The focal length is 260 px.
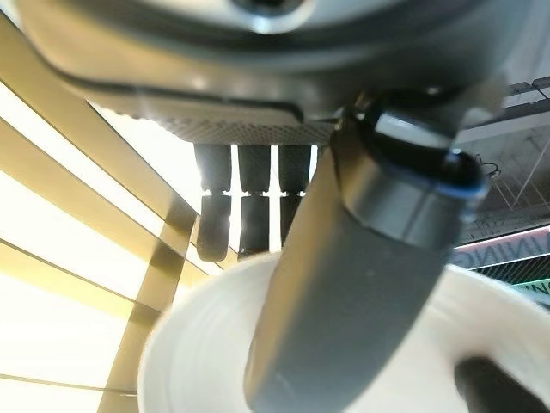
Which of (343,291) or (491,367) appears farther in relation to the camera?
(491,367)

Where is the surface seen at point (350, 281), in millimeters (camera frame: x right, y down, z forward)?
(17, 16, 68)

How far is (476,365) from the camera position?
0.384 feet

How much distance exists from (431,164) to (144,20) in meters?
0.059

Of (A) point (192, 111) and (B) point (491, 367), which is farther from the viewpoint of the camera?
(B) point (491, 367)

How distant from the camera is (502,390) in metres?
0.105

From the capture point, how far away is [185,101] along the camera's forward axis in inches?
2.70

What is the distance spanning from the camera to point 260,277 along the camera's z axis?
0.382ft

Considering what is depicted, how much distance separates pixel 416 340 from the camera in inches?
4.82

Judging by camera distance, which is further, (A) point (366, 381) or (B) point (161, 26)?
(A) point (366, 381)

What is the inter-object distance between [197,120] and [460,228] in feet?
0.244

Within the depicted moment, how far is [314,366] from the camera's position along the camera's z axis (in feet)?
0.296

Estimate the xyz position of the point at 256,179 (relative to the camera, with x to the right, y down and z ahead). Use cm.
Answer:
(-1.5, -2.0, 13.1)

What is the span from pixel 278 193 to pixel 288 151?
2.7cm

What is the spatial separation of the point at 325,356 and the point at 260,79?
0.084 metres

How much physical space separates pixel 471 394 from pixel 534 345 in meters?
0.033

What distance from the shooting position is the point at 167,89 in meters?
0.063

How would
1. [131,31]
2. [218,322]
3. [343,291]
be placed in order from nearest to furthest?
1. [131,31]
2. [343,291]
3. [218,322]

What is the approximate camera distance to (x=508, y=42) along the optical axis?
0.046m

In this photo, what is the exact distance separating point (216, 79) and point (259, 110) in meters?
0.012

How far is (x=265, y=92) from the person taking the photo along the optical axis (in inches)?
2.52

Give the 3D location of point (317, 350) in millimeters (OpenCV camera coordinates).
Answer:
(10, 43, 86)

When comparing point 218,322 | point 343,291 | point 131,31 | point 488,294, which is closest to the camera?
point 131,31
